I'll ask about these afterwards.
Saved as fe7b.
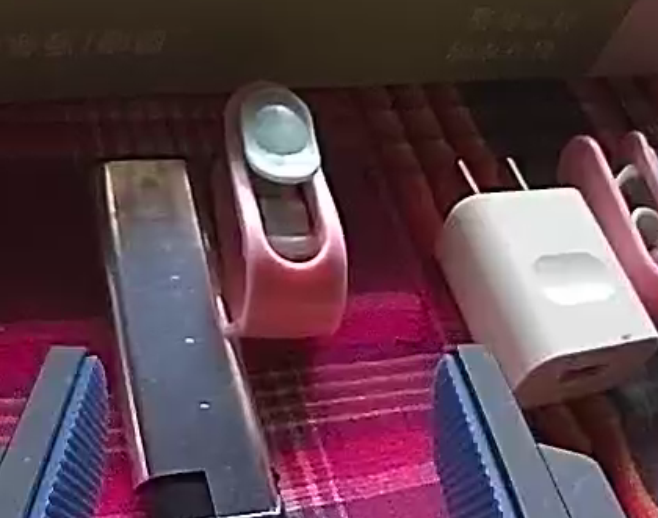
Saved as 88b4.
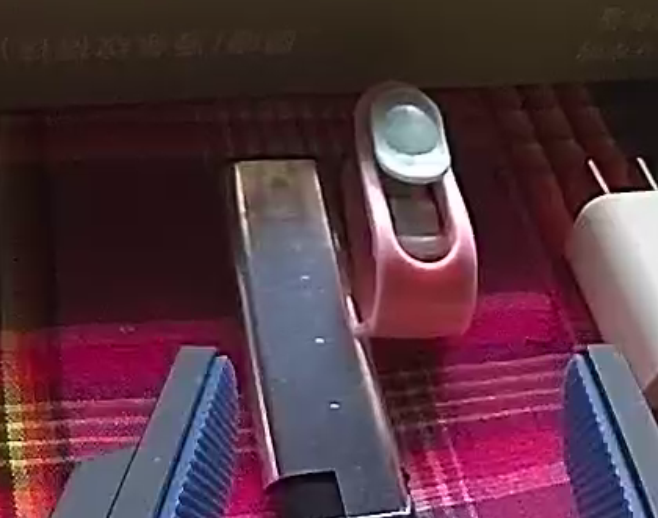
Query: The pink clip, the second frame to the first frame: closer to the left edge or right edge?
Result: left edge
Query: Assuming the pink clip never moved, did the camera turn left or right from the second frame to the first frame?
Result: right
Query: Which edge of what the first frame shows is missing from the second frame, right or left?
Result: right
